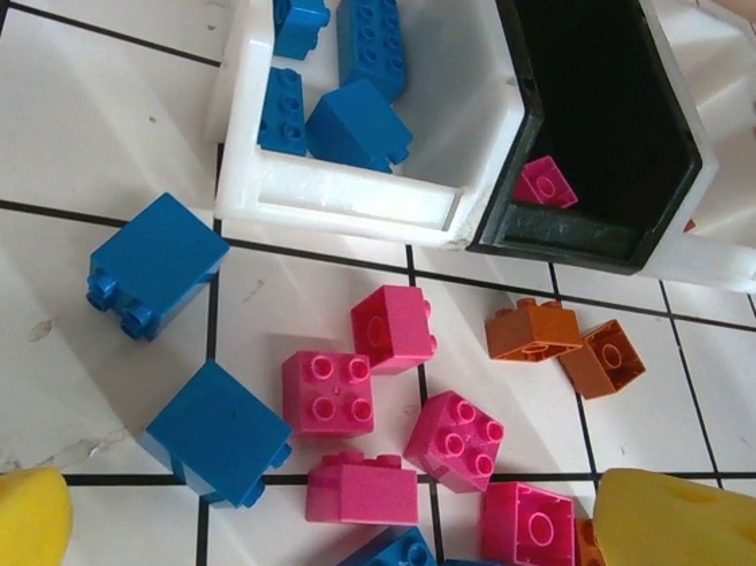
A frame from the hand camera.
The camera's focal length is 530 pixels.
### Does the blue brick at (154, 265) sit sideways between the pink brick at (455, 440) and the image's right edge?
No

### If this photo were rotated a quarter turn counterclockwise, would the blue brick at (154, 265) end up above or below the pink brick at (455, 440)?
Below

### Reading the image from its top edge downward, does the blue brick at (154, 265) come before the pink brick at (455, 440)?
Yes

